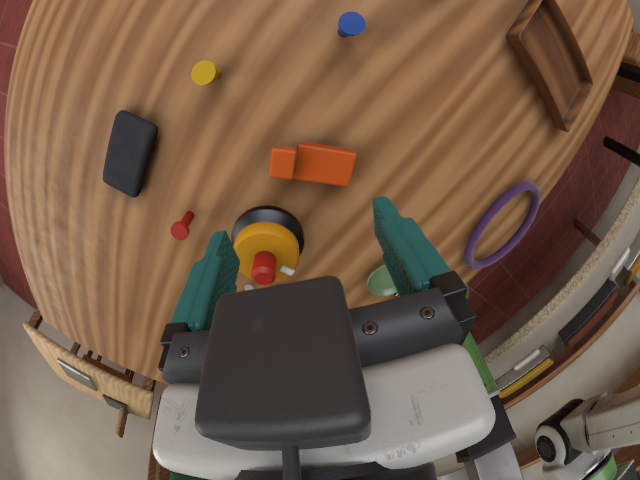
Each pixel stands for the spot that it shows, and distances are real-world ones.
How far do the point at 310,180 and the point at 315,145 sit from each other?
3.6cm

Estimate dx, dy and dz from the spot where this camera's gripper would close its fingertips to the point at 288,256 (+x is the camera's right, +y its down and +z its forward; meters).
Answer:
(-0.022, 0.023, 0.108)

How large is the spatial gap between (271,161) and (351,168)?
8.0 cm

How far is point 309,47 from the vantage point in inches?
7.13

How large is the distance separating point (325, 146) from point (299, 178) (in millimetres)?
42

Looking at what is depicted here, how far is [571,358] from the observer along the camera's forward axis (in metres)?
0.815

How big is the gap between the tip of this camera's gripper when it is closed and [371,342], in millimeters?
104

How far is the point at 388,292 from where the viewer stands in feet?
1.205

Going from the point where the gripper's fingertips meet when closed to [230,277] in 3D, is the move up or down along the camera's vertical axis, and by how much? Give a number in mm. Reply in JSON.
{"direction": "down", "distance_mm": 28}

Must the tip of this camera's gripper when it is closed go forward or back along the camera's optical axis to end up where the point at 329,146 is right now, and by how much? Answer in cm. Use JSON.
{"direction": "forward", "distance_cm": 7.8}

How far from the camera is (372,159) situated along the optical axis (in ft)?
0.836

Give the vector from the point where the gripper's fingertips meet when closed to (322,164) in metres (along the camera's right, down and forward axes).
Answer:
(0.014, -0.069, 0.078)

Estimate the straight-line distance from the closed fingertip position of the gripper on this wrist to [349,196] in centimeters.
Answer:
13.7

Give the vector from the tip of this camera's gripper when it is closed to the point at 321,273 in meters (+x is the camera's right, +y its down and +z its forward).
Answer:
(0.014, 0.053, 0.187)

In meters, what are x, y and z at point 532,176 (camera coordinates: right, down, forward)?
(0.339, -0.101, 0.280)

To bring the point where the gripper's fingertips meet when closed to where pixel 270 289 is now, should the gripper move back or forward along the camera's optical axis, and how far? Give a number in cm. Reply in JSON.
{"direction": "back", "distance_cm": 10.2}

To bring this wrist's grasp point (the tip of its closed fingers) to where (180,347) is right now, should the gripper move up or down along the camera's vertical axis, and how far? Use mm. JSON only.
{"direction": "down", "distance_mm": 42}

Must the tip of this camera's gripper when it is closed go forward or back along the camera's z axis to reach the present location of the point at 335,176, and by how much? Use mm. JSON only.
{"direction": "forward", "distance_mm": 87}

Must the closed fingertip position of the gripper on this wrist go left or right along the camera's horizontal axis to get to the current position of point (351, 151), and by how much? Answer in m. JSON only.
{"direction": "right", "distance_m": 0.044}

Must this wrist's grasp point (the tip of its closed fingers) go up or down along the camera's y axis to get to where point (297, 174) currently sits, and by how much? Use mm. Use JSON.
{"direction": "up", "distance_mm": 60}
